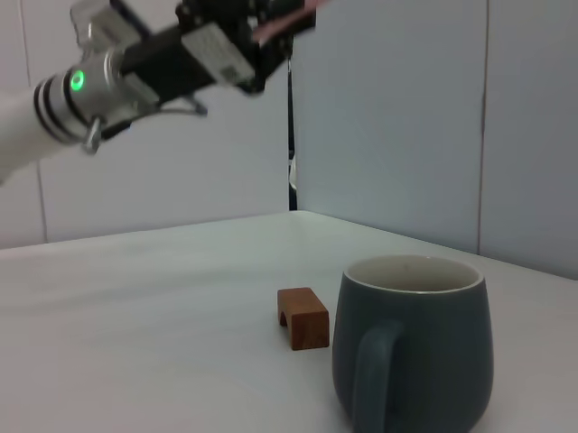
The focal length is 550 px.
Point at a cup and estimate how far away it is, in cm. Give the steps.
Location: (415, 351)
Endpoints: (332, 343), (492, 343)
Span in the image = 492 - 332 = 160 px
Actual span ~ 8.6 cm
Depth = focal length * actual span / span in the image = 550 * 8.6 / 160 = 29.6 cm
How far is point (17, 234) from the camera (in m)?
0.804
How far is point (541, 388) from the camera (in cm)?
35.5
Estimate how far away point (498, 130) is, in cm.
63.1
